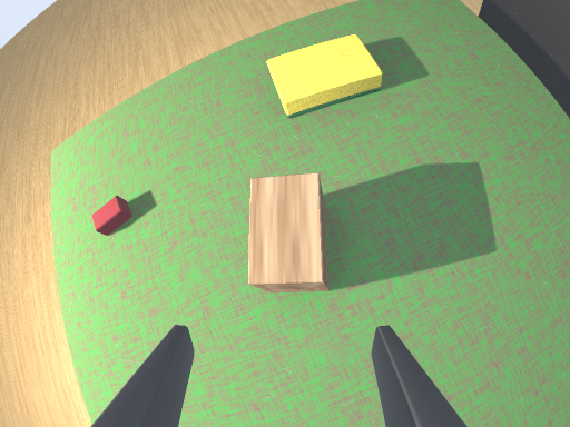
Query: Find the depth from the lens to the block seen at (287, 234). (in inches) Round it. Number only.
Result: 9
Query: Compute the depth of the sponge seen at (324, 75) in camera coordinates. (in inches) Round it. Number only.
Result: 12
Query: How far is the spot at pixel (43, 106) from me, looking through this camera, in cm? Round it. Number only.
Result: 196
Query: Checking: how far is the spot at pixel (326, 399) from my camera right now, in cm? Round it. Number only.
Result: 24
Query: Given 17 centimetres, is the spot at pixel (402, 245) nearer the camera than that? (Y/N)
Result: N
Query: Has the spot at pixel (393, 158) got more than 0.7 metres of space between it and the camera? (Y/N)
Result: N
